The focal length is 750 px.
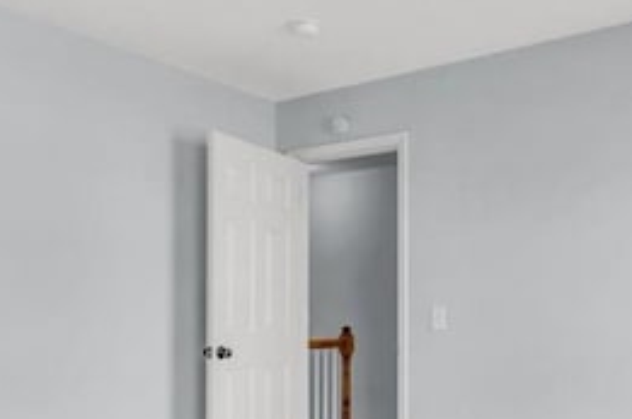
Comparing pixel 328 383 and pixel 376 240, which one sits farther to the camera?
pixel 376 240

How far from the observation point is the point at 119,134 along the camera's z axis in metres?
4.07

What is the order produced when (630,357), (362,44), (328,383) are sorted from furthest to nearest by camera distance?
(328,383)
(362,44)
(630,357)

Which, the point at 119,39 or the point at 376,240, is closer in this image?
the point at 119,39

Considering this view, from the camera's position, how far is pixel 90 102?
3.96 m

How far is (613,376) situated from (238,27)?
239cm

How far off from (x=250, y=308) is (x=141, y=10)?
1.63 m

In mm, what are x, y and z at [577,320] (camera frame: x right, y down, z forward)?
(1245, 525, 3366)

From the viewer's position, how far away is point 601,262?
3.32 meters

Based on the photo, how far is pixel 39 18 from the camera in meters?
3.78

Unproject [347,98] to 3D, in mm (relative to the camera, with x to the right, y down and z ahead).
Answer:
(212, -634, 4528)

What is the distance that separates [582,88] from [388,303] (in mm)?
3362

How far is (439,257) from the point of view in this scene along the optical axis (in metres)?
3.95

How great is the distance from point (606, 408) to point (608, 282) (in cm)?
59

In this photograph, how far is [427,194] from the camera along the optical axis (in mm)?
4051

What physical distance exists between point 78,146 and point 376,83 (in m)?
1.61

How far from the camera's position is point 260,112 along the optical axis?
191 inches

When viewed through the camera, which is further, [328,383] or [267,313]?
[328,383]

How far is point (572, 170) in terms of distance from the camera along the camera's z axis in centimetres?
348

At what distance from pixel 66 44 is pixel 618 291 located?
2845 mm

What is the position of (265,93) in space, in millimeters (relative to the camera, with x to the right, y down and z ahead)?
(-274, -682, 4783)

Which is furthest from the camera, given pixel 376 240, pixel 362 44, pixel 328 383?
pixel 376 240

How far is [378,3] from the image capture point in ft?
11.1
